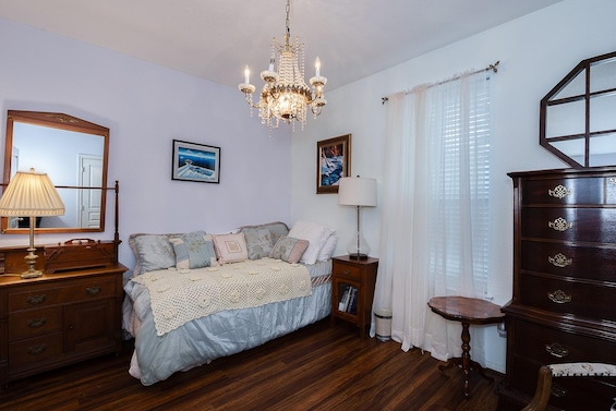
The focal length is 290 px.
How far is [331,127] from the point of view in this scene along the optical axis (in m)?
3.75

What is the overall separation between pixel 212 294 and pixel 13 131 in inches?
82.8

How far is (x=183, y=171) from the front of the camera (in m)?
3.39

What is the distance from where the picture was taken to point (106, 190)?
2880 mm

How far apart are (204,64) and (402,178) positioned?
2.43m

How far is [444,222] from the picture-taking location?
99.0 inches

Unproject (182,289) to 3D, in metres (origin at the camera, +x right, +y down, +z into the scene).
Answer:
(-0.98, 0.66, 2.30)

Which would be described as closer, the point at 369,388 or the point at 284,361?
the point at 369,388

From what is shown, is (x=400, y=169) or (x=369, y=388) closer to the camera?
(x=369, y=388)

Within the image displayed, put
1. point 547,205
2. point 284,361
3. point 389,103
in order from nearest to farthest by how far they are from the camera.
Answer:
point 547,205
point 284,361
point 389,103

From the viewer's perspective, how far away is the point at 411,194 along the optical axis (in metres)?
2.79

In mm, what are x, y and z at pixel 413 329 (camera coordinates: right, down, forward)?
(1003, 1173, 2641)

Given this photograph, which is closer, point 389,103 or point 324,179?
point 389,103

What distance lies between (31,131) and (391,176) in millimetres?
3239

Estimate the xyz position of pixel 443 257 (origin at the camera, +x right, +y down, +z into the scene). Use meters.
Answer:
(1.22, 0.47, 2.51)

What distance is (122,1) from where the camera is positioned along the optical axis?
87.7 inches

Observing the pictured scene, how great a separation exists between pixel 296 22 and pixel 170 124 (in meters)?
1.82

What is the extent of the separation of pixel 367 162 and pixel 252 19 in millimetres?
1787

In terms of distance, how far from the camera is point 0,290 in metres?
2.12

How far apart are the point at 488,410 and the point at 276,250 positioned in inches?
94.5

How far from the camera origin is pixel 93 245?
2648mm

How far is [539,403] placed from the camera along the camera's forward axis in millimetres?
1234

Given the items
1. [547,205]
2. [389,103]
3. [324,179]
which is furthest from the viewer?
[324,179]
